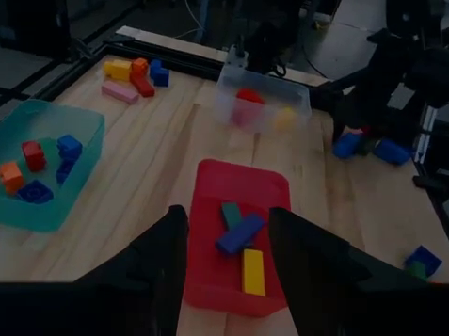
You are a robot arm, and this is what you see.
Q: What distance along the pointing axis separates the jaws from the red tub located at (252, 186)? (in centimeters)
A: 31.1 cm.
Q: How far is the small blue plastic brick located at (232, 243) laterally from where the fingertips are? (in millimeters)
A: 25 mm right.
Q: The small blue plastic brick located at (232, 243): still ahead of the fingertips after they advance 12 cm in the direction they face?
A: Yes.
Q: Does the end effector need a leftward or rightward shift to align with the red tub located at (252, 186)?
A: Right.
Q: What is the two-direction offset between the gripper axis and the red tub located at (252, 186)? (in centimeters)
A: 6.0 cm right, 11.9 cm down.
